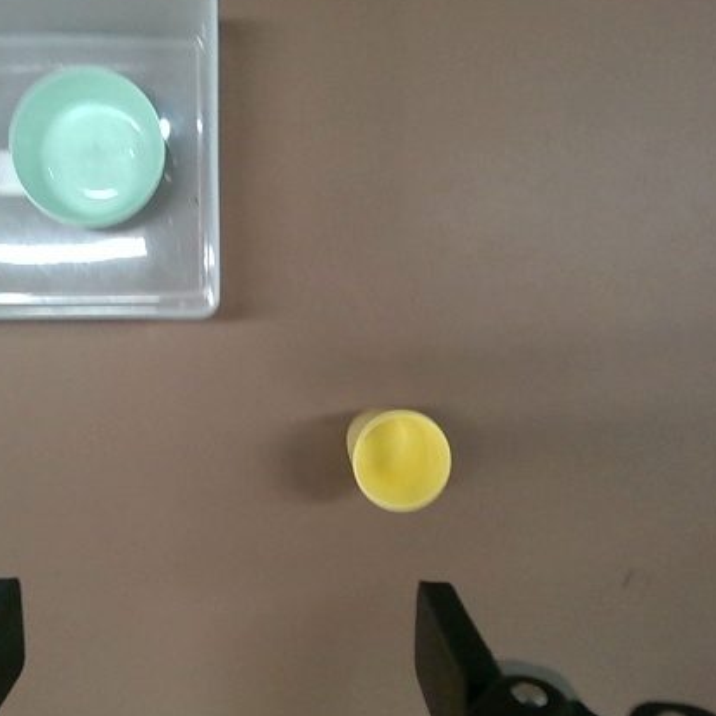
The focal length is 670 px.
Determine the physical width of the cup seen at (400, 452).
3.0 in
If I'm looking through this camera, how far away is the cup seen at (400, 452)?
22.1 in
